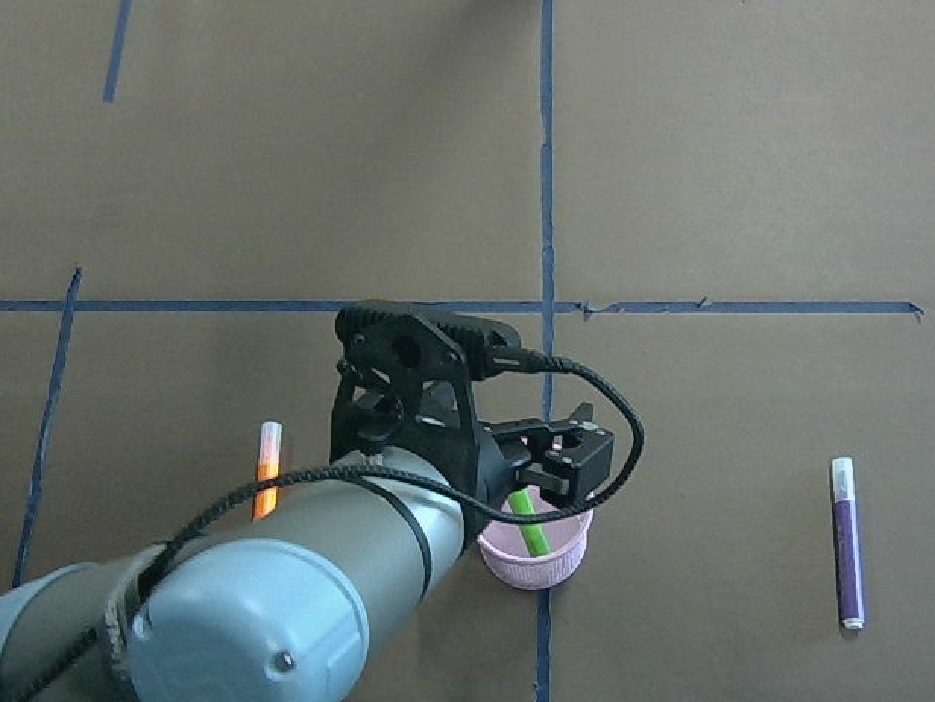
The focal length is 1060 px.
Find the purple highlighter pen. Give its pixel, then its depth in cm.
(843, 477), 84.2 cm
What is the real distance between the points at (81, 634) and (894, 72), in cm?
85.5
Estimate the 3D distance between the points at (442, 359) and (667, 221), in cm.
49.2
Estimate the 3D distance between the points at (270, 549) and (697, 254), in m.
0.601
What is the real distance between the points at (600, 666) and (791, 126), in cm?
51.8
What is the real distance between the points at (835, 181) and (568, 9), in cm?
30.6
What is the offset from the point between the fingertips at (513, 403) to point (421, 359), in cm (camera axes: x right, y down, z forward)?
-3.3, -1.5, -18.1
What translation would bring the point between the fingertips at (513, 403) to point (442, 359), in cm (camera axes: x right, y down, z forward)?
-2.2, -1.5, -18.6
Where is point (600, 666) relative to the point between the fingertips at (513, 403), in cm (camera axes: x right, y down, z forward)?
5.8, 19.2, 12.1
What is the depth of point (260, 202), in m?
0.932
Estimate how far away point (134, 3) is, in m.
0.999
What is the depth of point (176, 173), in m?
0.939
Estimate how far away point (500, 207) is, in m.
0.930
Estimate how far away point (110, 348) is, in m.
0.881
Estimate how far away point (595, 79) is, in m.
0.984
